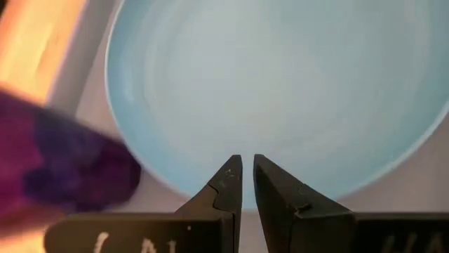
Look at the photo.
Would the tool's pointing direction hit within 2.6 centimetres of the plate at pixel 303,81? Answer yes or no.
no

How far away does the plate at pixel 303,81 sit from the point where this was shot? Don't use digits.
seventeen centimetres

